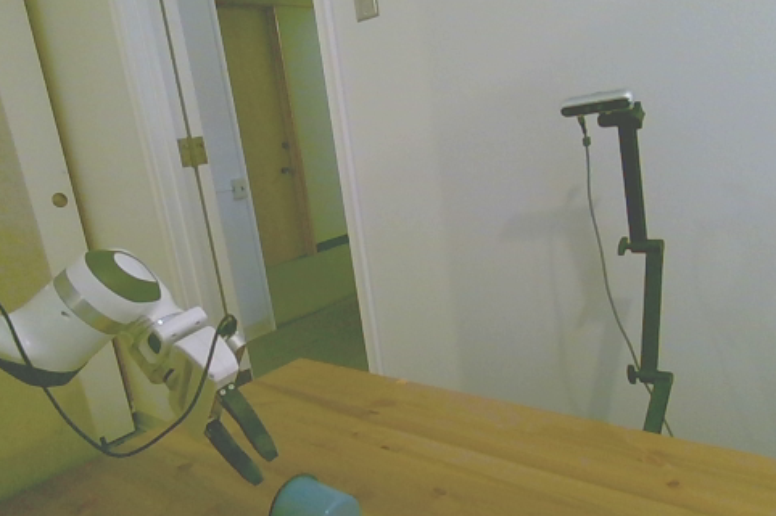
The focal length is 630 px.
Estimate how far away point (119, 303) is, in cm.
71.6
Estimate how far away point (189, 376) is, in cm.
76.4
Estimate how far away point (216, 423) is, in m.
0.82
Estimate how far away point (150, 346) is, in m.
0.76
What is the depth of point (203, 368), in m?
0.71
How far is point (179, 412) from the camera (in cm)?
84.7
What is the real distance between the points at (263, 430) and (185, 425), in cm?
16.3
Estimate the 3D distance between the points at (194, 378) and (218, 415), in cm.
10.0
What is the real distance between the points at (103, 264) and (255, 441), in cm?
26.4
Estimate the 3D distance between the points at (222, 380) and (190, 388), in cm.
6.8
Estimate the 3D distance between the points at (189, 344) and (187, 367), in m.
0.05
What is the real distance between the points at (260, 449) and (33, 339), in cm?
27.8
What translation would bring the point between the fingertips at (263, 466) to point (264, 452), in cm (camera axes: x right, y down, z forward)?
1.0, -2.8, -3.8
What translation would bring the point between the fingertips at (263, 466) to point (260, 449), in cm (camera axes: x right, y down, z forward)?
0.4, -3.2, -3.9
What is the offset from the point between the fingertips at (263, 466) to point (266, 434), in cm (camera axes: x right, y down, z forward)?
1.0, -4.6, -2.9
